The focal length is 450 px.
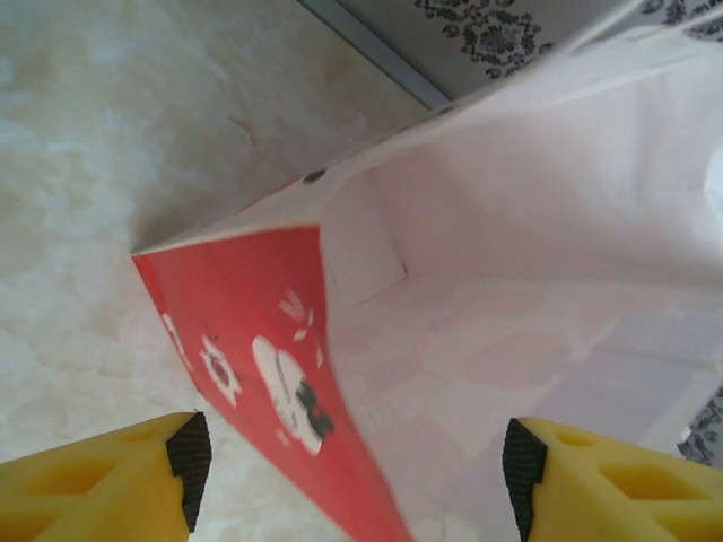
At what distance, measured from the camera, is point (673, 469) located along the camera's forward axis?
0.226 ft

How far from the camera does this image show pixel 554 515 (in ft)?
0.242

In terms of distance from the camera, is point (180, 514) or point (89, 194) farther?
point (89, 194)

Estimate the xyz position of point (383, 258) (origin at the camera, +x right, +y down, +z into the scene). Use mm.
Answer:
(27, -15, 403)

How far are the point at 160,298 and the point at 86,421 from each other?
0.101 m

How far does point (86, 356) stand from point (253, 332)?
202 millimetres

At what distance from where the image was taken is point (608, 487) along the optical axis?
0.209ft

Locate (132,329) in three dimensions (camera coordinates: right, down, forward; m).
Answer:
(-0.148, 0.036, 0.296)

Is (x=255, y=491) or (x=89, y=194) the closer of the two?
(x=89, y=194)

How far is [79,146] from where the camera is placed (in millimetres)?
275

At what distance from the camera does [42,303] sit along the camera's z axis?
268mm

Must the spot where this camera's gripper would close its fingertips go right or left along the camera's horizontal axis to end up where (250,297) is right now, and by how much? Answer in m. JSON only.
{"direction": "left", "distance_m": 0.030}

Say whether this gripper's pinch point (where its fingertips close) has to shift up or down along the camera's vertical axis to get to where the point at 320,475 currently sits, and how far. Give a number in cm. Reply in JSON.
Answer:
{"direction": "down", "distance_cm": 3.4}

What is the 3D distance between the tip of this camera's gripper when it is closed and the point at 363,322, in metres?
0.257

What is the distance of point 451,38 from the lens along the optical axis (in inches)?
15.29

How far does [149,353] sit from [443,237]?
0.235 m

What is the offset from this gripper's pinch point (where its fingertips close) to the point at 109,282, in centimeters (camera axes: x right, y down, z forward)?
(-16.0, -2.9, 19.3)

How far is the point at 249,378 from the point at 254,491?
22.4cm

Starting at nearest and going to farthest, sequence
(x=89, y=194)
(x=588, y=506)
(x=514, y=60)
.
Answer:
(x=588, y=506)
(x=89, y=194)
(x=514, y=60)

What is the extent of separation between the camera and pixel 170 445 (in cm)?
7.7

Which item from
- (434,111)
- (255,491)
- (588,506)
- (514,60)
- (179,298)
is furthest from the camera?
(434,111)

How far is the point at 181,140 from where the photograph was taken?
30.7 cm

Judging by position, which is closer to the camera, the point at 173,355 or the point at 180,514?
the point at 180,514

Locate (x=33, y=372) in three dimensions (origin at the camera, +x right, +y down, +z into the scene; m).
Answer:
(-0.195, 0.059, 0.267)

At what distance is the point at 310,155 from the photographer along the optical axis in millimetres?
360

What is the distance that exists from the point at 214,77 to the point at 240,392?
0.234m

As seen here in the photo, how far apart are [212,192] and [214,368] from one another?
0.492ft
